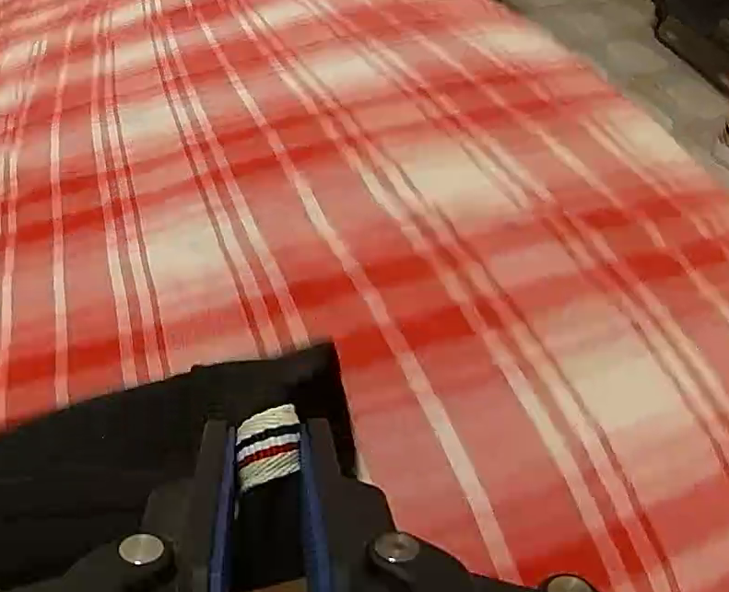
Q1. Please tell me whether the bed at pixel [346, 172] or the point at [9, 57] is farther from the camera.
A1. The point at [9, 57].

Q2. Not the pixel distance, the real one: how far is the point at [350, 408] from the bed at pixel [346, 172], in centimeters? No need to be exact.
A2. Approximately 17 centimetres.

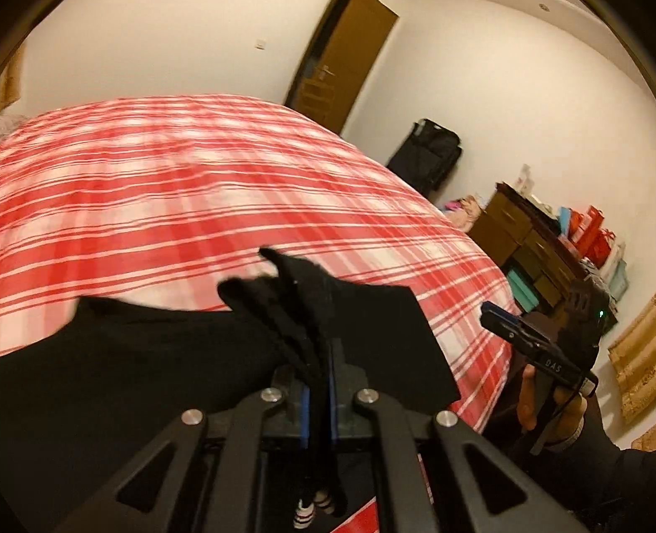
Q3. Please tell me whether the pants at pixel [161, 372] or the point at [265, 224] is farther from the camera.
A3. The point at [265, 224].

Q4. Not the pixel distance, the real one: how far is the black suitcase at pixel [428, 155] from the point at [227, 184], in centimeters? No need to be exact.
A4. Approximately 213 centimetres.

